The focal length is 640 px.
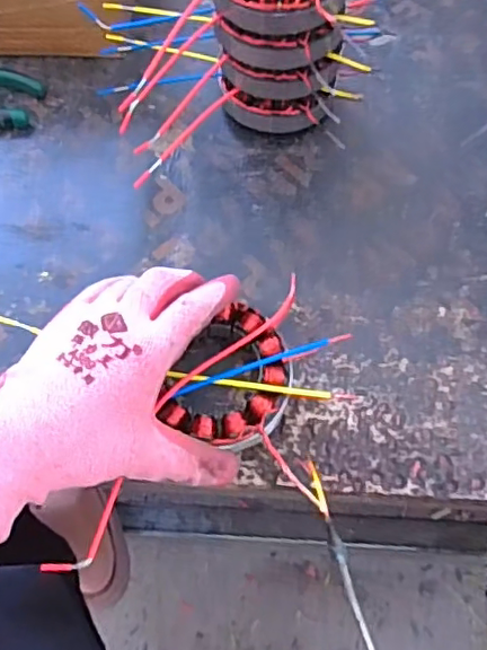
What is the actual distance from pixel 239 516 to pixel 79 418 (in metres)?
0.505

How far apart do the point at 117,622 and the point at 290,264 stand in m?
0.628

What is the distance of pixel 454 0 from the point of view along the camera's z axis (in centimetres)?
53.1

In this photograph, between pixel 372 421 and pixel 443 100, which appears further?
pixel 443 100

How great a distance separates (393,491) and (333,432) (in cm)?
4.3

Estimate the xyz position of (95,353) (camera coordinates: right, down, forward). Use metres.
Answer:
(-0.071, 0.013, 0.305)

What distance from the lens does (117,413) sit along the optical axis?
302mm

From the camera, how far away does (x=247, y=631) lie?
857mm

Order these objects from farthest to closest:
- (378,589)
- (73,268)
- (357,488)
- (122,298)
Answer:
(378,589) → (73,268) → (357,488) → (122,298)

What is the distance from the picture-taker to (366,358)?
400mm

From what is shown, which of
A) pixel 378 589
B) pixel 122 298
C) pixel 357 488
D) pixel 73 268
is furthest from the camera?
pixel 378 589

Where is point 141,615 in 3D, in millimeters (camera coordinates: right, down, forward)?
(-133, 367, 863)

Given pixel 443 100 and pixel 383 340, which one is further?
pixel 443 100

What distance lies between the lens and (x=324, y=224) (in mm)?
439

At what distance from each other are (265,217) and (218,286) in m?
0.109

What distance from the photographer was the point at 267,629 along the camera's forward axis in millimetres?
859

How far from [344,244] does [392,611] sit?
0.594m

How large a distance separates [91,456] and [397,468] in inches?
6.83

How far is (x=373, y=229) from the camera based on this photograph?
437mm

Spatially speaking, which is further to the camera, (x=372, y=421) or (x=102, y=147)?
(x=102, y=147)

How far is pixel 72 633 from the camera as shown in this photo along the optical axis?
394 millimetres

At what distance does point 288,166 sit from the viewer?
45.7 centimetres

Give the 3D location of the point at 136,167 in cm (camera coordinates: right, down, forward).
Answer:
(-7.8, -11.6, 45.6)
